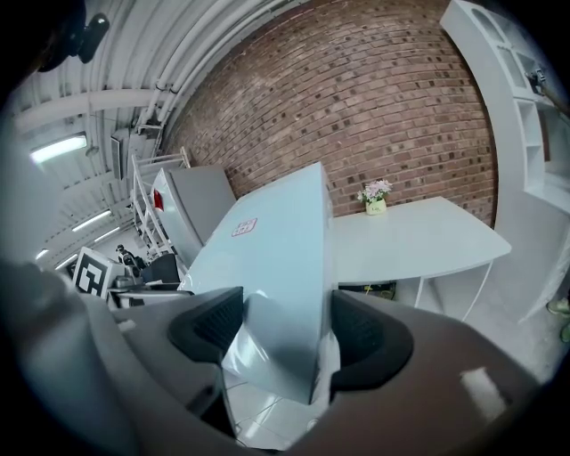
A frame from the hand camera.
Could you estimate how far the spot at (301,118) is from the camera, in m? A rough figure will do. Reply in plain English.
The spot at (301,118) is at a depth of 0.75 meters.
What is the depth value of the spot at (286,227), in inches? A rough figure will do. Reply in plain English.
The depth of the spot at (286,227) is 5 inches.
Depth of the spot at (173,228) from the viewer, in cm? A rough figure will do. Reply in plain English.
From where the picture was taken, the spot at (173,228) is about 88 centimeters away.
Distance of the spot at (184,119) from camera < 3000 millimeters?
Yes
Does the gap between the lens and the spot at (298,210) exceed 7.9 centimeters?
Yes
